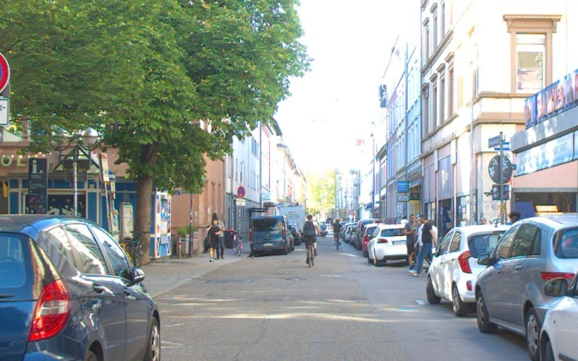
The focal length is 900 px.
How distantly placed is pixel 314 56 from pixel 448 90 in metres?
13.0

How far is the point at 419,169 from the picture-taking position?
5311cm

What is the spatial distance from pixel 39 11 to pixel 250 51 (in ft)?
41.6

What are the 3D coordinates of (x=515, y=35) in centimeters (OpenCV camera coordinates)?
(824, -502, 3248)

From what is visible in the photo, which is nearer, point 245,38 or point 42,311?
point 42,311

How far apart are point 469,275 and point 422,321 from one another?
4.28 feet

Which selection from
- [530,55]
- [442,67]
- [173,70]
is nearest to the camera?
[173,70]

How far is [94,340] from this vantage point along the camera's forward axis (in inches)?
249

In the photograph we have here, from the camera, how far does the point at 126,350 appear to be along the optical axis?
299 inches

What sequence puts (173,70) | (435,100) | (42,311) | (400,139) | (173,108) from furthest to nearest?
(400,139)
(435,100)
(173,108)
(173,70)
(42,311)

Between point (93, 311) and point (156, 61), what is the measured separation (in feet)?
66.3

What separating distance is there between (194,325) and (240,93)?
47.2ft

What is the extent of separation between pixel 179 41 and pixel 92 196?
24.7 feet

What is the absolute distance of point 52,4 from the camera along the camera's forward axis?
54.0ft

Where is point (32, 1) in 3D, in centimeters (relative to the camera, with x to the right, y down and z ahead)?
(-440, -293, 1596)

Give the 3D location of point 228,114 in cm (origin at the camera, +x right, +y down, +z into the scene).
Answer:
(-202, -213, 3076)

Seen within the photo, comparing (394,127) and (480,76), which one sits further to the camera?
(394,127)

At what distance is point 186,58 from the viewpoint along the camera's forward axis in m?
27.9

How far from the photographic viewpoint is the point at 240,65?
27.6m

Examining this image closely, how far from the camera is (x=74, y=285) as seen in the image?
6.33m

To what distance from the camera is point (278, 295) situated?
744 inches

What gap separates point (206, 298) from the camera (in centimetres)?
1858

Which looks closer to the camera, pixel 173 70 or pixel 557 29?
pixel 173 70
